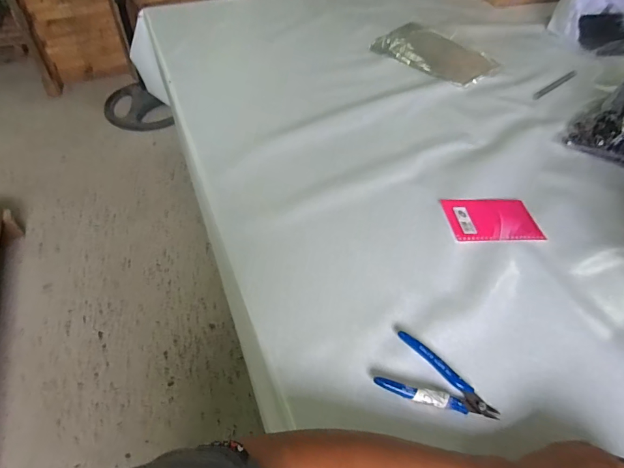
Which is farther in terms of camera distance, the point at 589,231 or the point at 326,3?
the point at 326,3

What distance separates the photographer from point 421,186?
0.626m

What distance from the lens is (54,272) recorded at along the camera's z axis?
1380 mm

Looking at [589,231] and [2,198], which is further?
[2,198]

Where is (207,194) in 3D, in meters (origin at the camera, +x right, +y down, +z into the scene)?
(-0.165, -0.062, 0.583)

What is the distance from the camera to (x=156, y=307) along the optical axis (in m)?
1.340

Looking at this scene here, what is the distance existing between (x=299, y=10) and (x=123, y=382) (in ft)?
4.068

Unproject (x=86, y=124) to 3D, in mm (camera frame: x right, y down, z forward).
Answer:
(-1251, -608, 1991)

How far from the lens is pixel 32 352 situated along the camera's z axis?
1181mm

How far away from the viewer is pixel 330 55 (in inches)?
35.93

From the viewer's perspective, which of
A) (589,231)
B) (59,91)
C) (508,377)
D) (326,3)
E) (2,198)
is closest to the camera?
(508,377)

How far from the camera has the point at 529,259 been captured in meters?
0.546

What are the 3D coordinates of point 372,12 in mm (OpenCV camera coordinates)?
(167, -631, 1103)

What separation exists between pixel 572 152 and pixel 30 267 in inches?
67.22

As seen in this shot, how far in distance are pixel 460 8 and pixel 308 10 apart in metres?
0.483

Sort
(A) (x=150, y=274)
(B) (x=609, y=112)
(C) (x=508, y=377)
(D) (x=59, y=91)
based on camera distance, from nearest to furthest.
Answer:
(C) (x=508, y=377), (B) (x=609, y=112), (A) (x=150, y=274), (D) (x=59, y=91)

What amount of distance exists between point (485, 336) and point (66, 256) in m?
1.536

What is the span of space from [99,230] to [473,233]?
1.496 m

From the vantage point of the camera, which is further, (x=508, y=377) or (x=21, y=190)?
(x=21, y=190)

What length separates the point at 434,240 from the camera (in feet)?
1.805

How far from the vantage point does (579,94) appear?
845 millimetres

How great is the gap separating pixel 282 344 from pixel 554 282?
0.363 metres

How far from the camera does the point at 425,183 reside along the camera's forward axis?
0.631 meters
